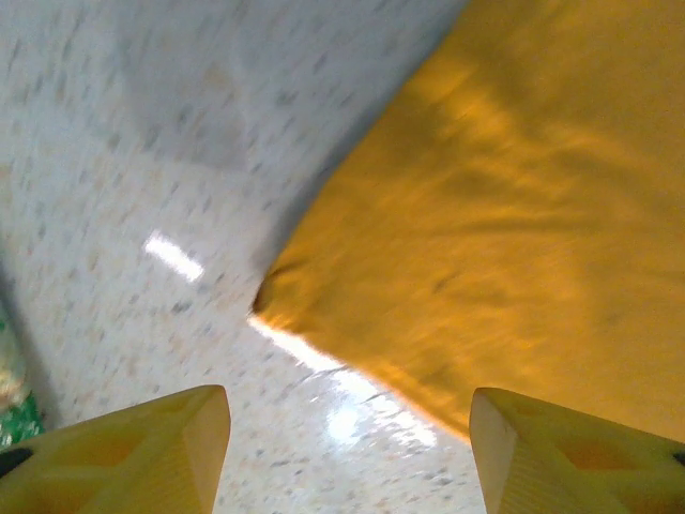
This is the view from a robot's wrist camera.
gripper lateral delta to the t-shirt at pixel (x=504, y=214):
right by 0.051 meters
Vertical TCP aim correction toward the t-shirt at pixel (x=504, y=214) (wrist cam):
up
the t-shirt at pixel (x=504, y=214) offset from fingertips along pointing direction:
0.063 meters
